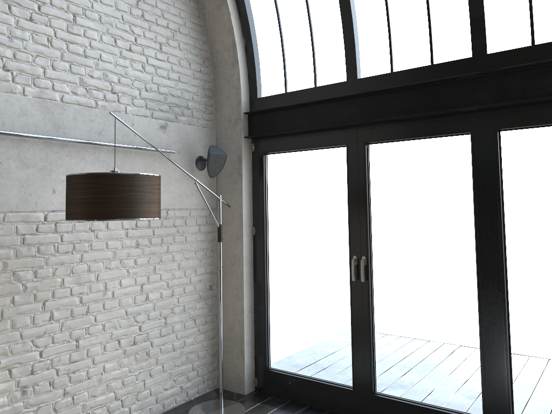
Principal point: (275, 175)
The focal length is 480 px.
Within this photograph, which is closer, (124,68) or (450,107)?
(450,107)

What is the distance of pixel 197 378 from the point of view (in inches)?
173

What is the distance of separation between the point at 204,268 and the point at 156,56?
1.99m

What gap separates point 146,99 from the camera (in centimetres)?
409

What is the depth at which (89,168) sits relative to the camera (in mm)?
3613

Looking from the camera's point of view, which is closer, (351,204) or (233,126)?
(351,204)

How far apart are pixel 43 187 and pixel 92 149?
19.0 inches

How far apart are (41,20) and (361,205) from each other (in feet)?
9.10

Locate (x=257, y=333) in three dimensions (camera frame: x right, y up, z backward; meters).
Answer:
(-0.17, -1.49, -4.50)

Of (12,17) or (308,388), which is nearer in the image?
(12,17)

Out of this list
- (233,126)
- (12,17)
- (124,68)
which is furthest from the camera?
(233,126)

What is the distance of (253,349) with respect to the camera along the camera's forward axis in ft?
14.8

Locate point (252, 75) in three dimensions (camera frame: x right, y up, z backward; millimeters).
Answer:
(-228, 981, -4642)

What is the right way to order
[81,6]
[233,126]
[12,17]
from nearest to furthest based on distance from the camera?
[12,17] < [81,6] < [233,126]

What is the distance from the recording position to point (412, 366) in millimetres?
5126

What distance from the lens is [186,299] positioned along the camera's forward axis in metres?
4.33

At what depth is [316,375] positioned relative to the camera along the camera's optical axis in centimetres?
488

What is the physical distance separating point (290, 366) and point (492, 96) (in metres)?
3.49

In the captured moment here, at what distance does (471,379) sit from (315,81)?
329 centimetres

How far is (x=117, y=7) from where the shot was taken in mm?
3897

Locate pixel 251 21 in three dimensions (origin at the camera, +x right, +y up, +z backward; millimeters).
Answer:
(-236, 1491, -4598)

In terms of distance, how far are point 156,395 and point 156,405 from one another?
0.08m

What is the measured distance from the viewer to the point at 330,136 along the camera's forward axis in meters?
4.13
